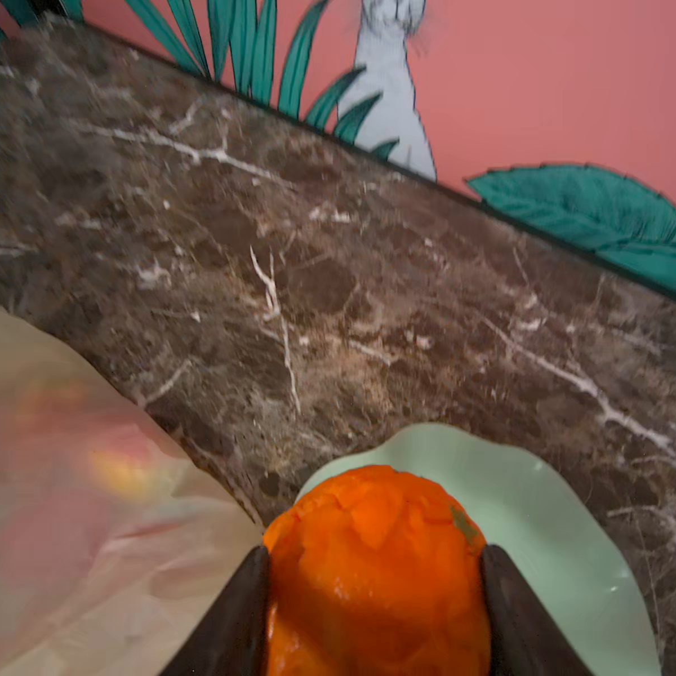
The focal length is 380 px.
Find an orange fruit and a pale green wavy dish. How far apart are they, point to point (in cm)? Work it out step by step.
Orange fruit: pixel (374, 599), depth ≈ 7.4 cm
Pale green wavy dish: pixel (517, 498), depth ≈ 25.3 cm
Difference across the image ≈ 10.8 cm
Depth difference = 25.3 − 7.4 = 17.9 cm
Distance = √(difference across the image² + depth difference²) = √(10.8² + 17.9²) = 20.9 cm
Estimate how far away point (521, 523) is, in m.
0.254
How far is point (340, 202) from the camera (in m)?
0.413
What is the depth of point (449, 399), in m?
0.329
